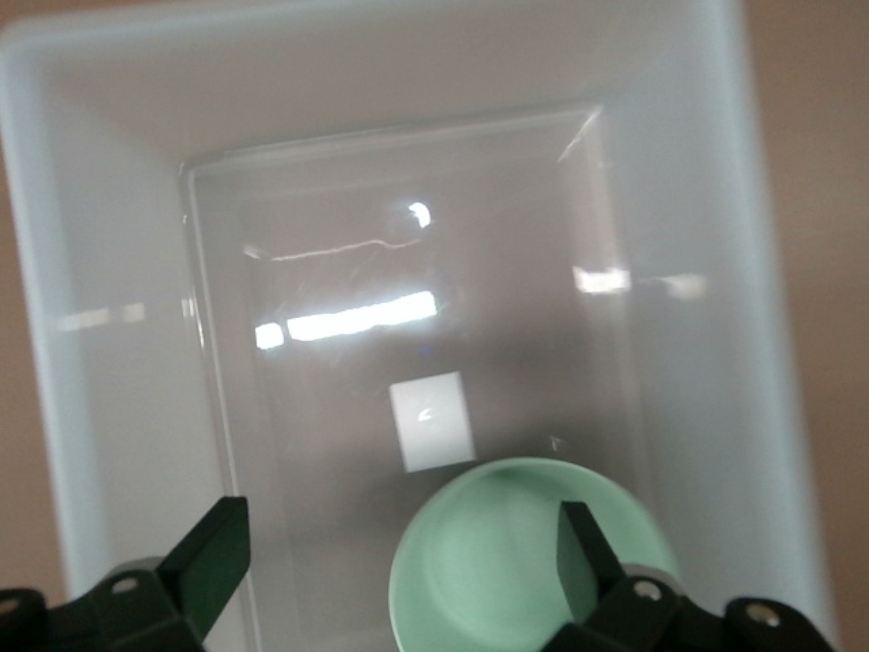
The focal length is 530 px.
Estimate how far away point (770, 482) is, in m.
0.188
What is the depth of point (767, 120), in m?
0.275
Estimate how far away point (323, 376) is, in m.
0.273
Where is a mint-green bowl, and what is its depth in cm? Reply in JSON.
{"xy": [475, 587], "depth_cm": 27.0}
